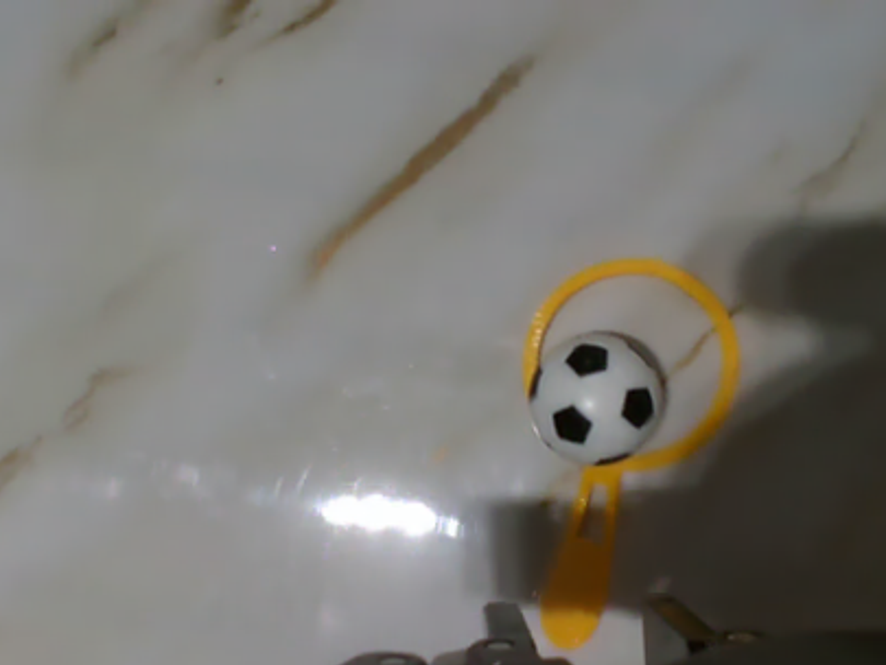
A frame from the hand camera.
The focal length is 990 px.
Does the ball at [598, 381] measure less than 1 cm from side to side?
No
